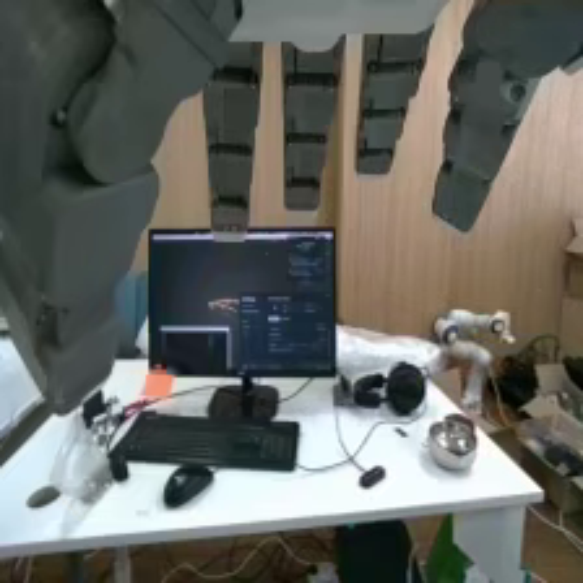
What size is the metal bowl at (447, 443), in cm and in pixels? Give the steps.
Actual size ≈ 10.5 cm
Edge pixels: (430, 443), (474, 443)
Size in the image = 474 - 430 = 44 px
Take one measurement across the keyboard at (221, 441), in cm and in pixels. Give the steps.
Actual size ≈ 43.0 cm
Edge pixels: (127, 435), (296, 447)
Size in the image = √((296 - 127)² + (447 - 435)²) = 169 px
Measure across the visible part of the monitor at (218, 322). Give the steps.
Actual size ≈ 53.3 cm
Edge pixels: (149, 322), (334, 322)
Size in the image = 334 - 149 = 185 px
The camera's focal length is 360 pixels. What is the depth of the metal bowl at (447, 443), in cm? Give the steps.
Distance from the camera = focal length × actual size / size in the image = 360 × 10.5 / 44 = 85.9 cm
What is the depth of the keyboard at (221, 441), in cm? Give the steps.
Distance from the camera = focal length × actual size / size in the image = 360 × 43.0 / 169 = 91.6 cm
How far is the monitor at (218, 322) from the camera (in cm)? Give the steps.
Distance from the camera = focal length × actual size / size in the image = 360 × 53.3 / 185 = 103.7 cm
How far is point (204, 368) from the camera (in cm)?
102.7
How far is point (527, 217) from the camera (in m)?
2.843
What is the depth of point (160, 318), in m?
1.026
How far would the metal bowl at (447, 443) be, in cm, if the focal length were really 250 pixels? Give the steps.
Distance from the camera = focal length × actual size / size in the image = 250 × 10.5 / 44 = 59.7 cm
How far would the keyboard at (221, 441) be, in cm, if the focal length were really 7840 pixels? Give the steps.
Distance from the camera = focal length × actual size / size in the image = 7840 × 43.0 / 169 = 1994.8 cm
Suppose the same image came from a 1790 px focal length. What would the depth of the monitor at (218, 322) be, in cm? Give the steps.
Distance from the camera = focal length × actual size / size in the image = 1790 × 53.3 / 185 = 515.7 cm
